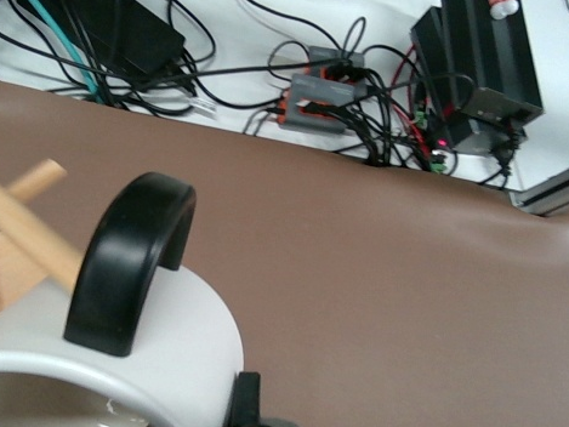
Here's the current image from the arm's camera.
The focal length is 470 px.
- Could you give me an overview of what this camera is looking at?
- A rounded white object with a curved black handle sits at the lower left, next to some light wooden pieces, with a plain brown surface filling the middle of the view. Along the top, a tangle of mostly black cables runs between dark boxes and grey and orange connectors on a white surface.
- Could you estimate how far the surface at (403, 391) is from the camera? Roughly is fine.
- 534 mm.
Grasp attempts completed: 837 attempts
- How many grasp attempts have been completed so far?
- So far, 837 attempts have been completed.
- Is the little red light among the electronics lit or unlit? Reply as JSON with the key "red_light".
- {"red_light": "lit"}
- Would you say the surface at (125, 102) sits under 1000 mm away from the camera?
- Yes.
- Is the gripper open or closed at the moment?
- I can't tell, because the gripper's jaws aren't clearly visible in this view.
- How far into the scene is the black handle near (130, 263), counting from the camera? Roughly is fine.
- 98 mm.
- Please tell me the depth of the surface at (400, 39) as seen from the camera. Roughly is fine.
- 827 mm.
